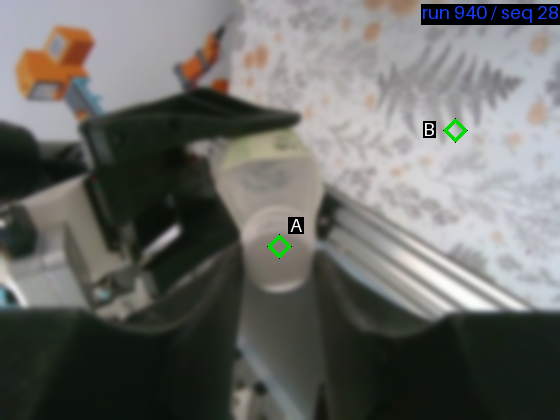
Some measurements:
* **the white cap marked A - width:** 2.8 cm.
